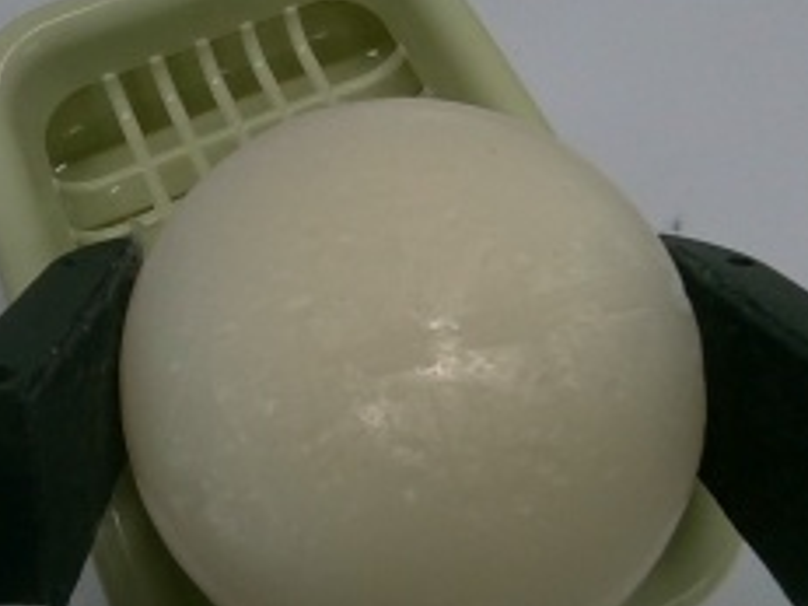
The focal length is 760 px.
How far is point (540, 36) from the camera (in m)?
0.16
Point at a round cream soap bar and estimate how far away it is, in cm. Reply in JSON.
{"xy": [414, 394], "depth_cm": 7.0}
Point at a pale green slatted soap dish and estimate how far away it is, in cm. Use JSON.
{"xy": [306, 19], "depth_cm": 14.1}
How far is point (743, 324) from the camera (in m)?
0.08
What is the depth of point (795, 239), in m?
0.15
